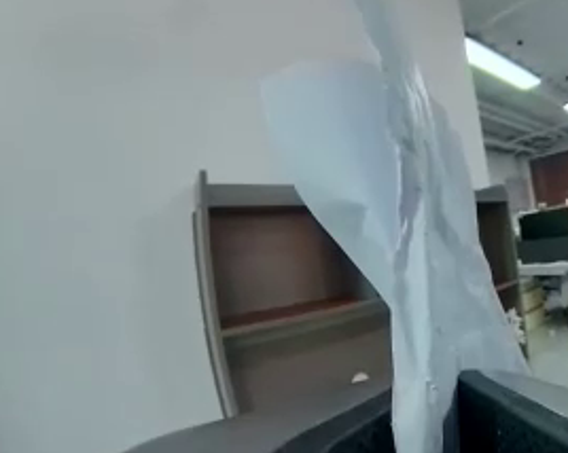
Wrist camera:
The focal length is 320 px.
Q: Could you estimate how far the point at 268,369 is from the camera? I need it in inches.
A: Roughly 27.5 inches
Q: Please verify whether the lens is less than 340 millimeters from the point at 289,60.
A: No
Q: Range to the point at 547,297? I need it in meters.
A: Roughly 2.723 meters
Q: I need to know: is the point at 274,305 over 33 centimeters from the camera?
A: Yes
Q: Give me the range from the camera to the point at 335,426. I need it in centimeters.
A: Roughly 7.8 centimeters
